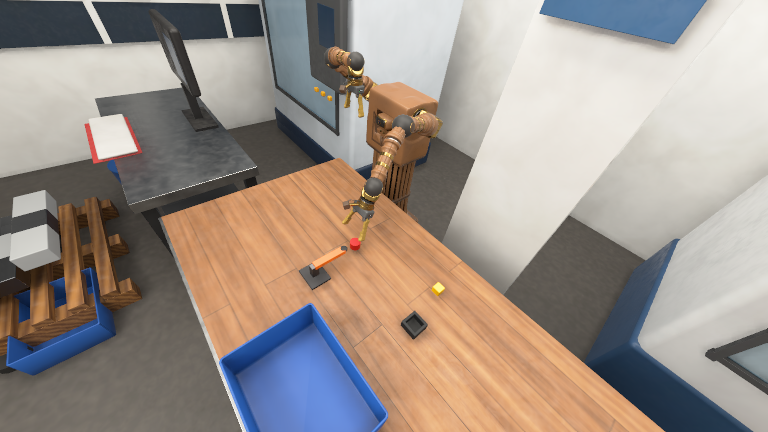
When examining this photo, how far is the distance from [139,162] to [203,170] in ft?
1.133

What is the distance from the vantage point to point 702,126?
1.906 meters

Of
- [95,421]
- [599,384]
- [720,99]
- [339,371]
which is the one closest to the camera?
[339,371]

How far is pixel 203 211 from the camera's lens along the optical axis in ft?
3.879

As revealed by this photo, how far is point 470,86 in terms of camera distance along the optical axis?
3.087 meters

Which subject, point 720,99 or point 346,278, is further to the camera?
point 720,99

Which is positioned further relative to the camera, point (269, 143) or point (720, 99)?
point (269, 143)

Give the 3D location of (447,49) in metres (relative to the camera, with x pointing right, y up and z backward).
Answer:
(0.559, 1.465, -2.372)

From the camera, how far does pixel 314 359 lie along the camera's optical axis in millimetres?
807

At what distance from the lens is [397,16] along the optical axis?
186.5 centimetres

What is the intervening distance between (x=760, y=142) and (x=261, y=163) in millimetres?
3916

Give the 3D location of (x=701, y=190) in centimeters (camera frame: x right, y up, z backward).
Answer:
(239.3, 19.2, -203.2)

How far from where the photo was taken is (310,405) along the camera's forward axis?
72.6 centimetres

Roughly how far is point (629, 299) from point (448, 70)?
111.66 inches

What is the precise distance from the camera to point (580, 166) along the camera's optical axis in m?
1.114

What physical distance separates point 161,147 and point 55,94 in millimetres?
1681

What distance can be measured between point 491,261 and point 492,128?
0.809m

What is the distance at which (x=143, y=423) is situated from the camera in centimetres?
130.2

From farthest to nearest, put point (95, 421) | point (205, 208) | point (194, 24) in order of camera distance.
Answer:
point (194, 24)
point (95, 421)
point (205, 208)

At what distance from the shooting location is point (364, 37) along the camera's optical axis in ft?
5.896

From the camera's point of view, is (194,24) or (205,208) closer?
(205,208)

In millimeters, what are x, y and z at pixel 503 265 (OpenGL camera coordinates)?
(720, -298, -1625)

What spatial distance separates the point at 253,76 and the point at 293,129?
80.6 centimetres
